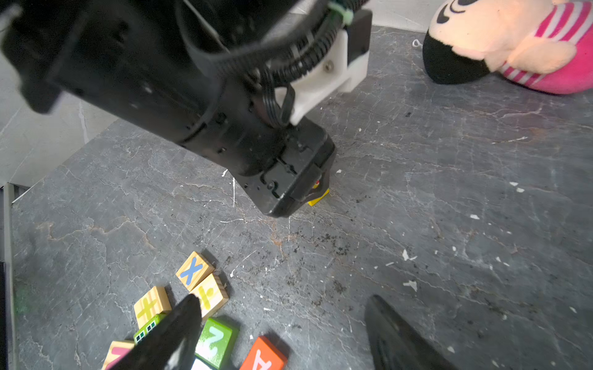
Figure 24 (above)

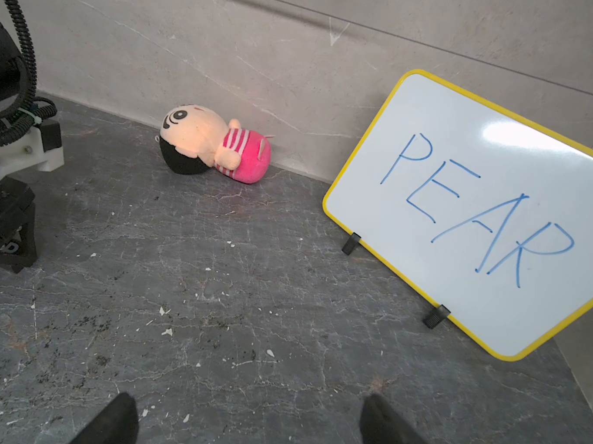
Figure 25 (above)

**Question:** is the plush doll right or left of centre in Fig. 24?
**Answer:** Right

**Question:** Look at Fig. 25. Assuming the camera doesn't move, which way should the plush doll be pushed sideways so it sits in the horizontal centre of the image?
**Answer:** Right

